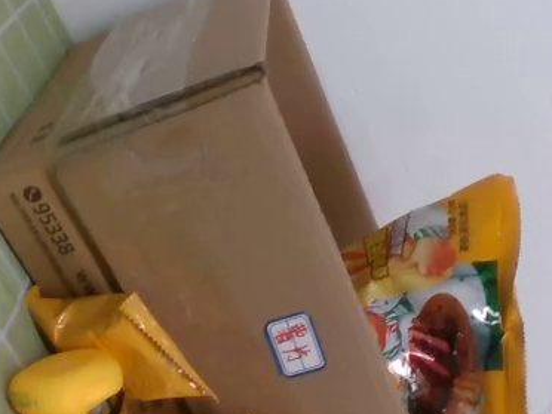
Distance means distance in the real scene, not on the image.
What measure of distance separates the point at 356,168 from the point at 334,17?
0.372 ft

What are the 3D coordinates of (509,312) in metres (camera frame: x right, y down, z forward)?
(0.133, 0.060, 0.512)

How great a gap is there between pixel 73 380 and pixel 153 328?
0.135ft

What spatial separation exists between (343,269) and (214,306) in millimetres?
67

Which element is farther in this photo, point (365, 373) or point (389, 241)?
point (389, 241)

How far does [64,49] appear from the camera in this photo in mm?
591

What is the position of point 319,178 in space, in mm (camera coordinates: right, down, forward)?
(31, -20, 631)

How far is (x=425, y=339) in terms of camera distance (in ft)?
1.693

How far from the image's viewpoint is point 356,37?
0.603 meters

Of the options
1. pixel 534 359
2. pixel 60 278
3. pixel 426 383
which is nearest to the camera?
pixel 60 278

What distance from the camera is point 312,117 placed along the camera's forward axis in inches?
24.03

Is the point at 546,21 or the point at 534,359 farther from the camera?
the point at 534,359

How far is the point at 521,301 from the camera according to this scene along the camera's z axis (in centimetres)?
70.1

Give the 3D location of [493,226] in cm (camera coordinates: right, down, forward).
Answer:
(12.8, 1.1, 52.7)

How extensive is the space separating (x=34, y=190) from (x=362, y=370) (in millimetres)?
187

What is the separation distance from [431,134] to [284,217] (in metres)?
0.251

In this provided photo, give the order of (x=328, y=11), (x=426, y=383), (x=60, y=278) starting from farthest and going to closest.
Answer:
(x=328, y=11), (x=426, y=383), (x=60, y=278)

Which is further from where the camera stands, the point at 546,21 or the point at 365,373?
the point at 546,21

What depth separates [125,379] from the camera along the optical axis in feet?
1.379

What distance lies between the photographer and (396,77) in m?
0.617

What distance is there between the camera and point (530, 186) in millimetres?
656

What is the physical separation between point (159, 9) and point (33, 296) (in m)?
0.213

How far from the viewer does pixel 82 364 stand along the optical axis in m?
0.399
